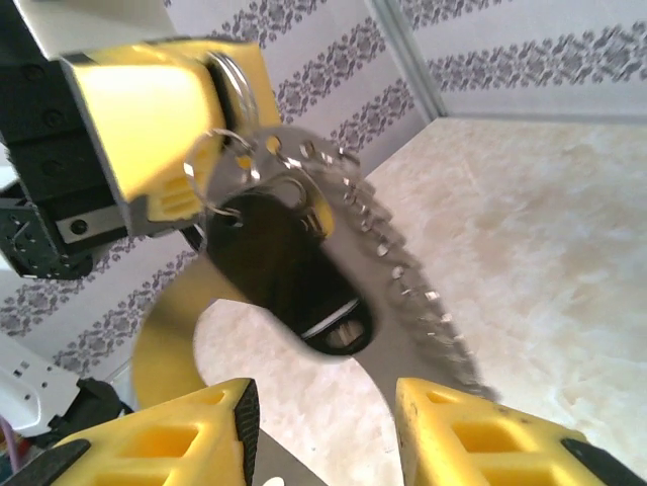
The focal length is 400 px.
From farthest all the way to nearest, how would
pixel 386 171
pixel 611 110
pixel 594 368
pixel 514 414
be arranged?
pixel 386 171 > pixel 611 110 > pixel 594 368 > pixel 514 414

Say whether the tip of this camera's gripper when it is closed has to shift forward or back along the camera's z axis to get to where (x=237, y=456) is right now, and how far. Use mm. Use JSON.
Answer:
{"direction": "back", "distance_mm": 17}

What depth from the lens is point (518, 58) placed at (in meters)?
0.60

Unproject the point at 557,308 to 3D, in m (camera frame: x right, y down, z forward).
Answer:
(0.214, 0.056, 0.361)

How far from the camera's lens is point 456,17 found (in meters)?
0.65

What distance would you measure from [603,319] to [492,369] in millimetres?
99

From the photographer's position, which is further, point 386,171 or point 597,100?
point 386,171

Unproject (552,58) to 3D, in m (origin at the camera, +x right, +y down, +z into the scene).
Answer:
(0.323, -0.266, 0.555)

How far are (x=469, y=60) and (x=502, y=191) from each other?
30.5cm

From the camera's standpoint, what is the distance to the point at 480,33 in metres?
0.63

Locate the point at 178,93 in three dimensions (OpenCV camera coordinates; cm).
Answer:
(-3.4, -3.6, 9.2)

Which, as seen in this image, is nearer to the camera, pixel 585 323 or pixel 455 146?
pixel 585 323

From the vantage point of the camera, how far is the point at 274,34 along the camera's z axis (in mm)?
718

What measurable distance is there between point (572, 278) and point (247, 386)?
384mm

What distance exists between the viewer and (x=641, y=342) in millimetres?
301

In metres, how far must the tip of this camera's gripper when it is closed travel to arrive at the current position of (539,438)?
0.05

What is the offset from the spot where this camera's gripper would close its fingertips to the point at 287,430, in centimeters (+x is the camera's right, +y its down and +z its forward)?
(-4.0, 16.5, 33.9)

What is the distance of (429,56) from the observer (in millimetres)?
777

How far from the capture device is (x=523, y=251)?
433 millimetres

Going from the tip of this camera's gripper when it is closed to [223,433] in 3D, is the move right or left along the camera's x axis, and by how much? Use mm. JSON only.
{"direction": "left", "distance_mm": 18}

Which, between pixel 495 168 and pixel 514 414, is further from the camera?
pixel 495 168

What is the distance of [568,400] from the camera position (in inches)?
11.78

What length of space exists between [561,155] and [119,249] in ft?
2.40

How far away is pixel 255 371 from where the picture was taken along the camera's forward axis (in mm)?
541

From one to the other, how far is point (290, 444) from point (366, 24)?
0.74 metres

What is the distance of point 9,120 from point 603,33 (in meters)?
0.60

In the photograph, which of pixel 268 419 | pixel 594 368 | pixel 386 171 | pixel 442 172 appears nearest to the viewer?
pixel 594 368
